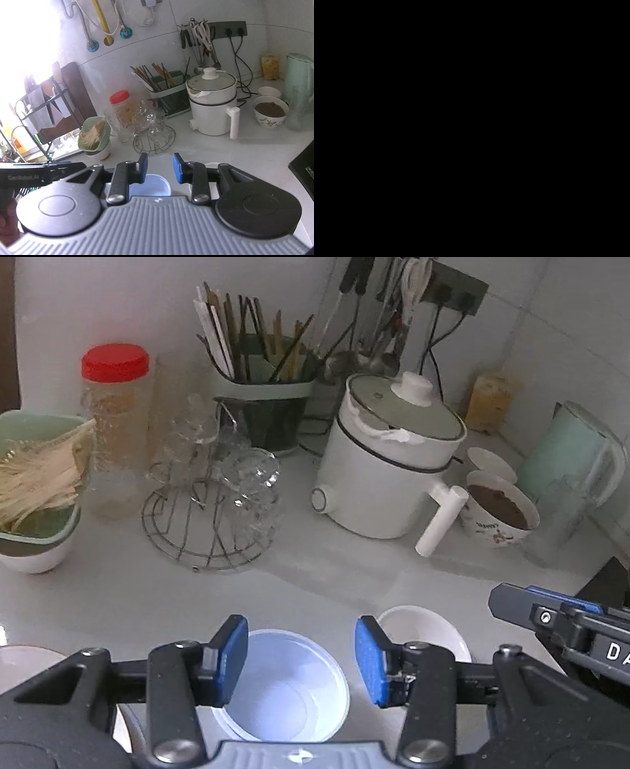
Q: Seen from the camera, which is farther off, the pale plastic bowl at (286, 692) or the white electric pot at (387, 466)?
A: the white electric pot
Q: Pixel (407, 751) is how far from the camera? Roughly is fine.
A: 60 millimetres
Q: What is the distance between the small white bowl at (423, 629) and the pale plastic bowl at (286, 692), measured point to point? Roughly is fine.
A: 175 millimetres
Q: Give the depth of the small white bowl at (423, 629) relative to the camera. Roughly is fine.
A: 463 millimetres
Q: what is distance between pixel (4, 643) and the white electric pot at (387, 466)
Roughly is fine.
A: 477 millimetres
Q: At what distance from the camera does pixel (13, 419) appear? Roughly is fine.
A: 353 millimetres
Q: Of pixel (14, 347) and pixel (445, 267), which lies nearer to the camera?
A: pixel (14, 347)
